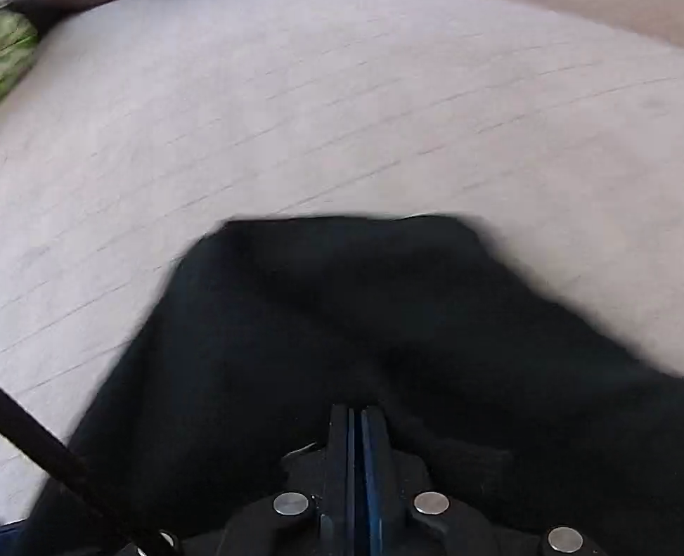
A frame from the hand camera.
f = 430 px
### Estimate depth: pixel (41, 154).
291mm.

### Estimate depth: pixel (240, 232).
184mm.

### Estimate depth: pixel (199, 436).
123mm.

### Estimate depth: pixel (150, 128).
268mm.

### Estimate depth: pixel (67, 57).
434mm.

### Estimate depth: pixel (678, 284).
144mm.

